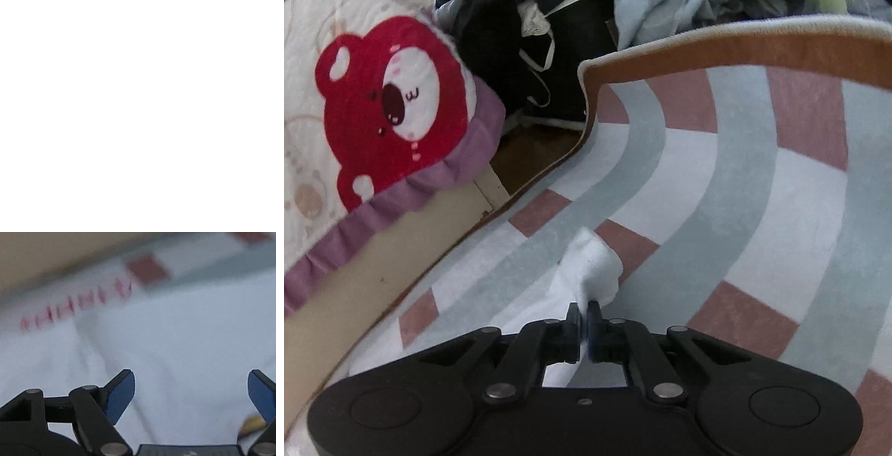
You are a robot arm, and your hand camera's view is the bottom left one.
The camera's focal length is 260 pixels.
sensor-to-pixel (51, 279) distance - 11.8 inches
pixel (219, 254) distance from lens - 11.7 inches
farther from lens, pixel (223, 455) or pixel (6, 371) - Pixel (6, 371)
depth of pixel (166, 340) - 8.4 inches
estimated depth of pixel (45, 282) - 11.7 inches
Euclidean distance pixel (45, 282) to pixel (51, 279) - 0.3 inches
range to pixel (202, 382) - 7.3 inches
